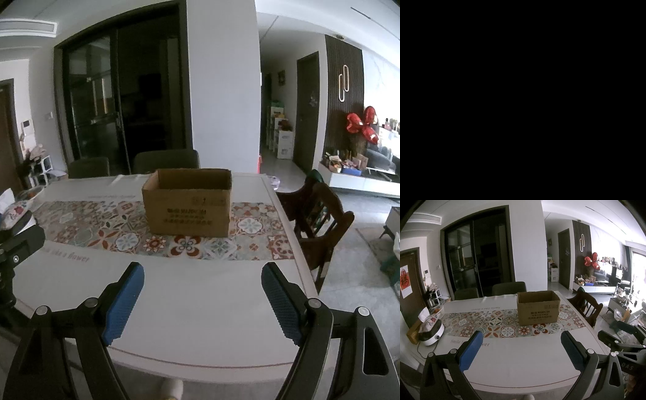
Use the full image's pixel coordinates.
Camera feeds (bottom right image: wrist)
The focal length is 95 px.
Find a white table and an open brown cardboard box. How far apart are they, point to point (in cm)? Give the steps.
White table: pixel (515, 361), depth ≈ 34.3 cm
Open brown cardboard box: pixel (538, 307), depth ≈ 48.5 cm
Offset across the image ≈ 24.7 cm
Depth offset = 48.5 - 34.3 = 14.2 cm
Distance = sqrt(offset across the image^2 + depth offset^2) = sqrt(24.7^2 + 14.2^2) = 28.5 cm
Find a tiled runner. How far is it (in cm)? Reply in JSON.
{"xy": [498, 323], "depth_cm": 58.2}
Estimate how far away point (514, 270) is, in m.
1.573
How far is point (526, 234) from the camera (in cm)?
127.1
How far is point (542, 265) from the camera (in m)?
1.556
